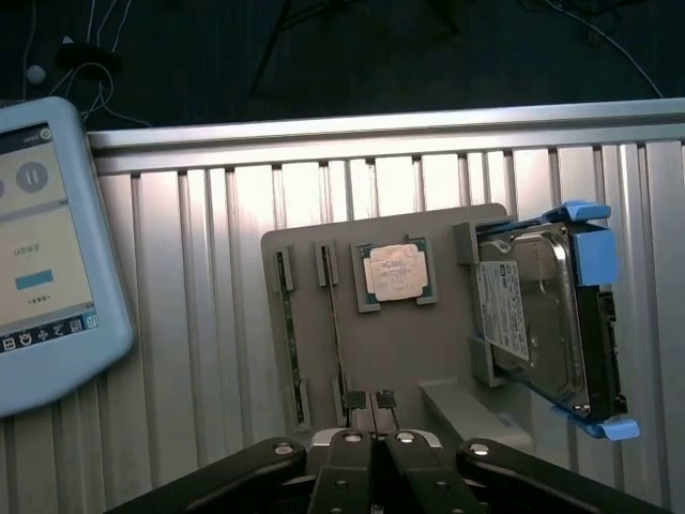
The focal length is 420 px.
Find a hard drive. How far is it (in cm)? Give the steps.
Position in the image: (548, 323)
Opposite edges: (537, 225), (559, 406)
Size in the image = √((559 - 537)² + (406 - 225)²) = 182 px
Physical size ≈ 10.1 cm
Depth = focal length × physical size / size in the image = 420 × 10.1 / 182 = 23.3 cm
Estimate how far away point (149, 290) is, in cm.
35.3
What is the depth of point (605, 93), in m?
1.225
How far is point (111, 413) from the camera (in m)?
0.350
